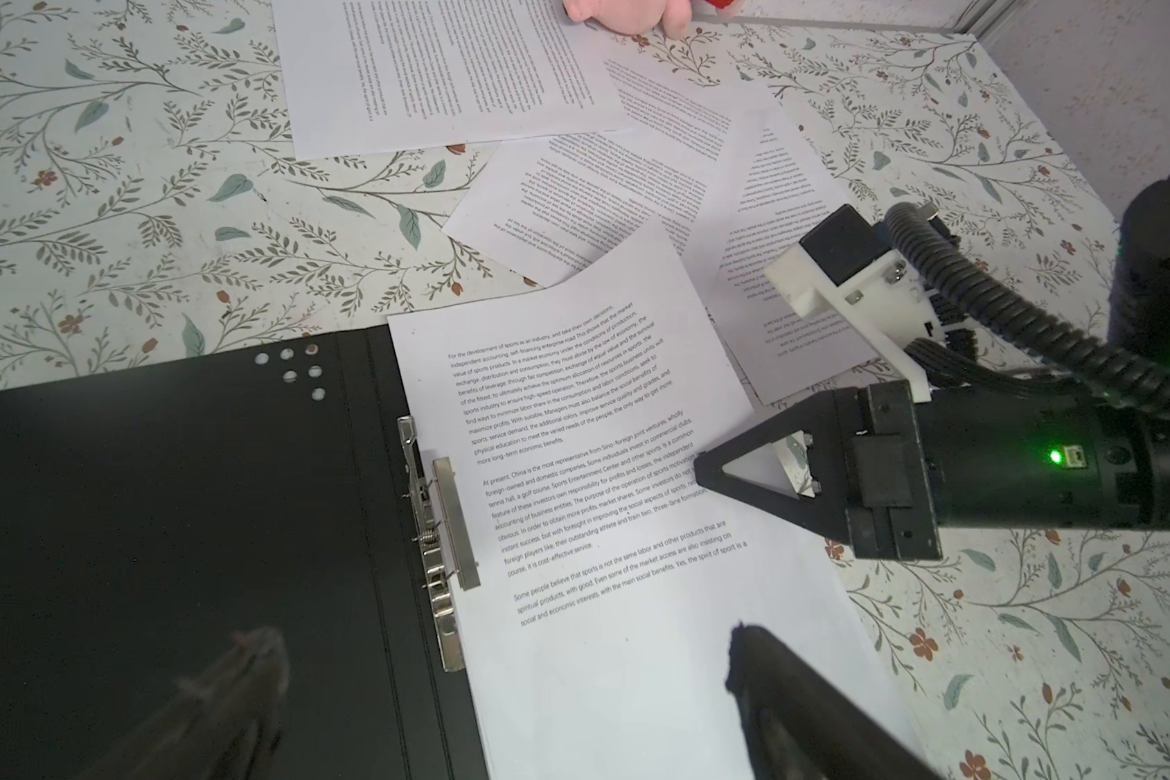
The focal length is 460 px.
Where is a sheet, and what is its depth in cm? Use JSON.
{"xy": [418, 61], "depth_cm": 41.9}
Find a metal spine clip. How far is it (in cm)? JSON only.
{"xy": [441, 529], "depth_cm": 27.2}
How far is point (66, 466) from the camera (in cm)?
25.3
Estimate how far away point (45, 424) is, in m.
0.259
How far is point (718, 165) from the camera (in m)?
0.434
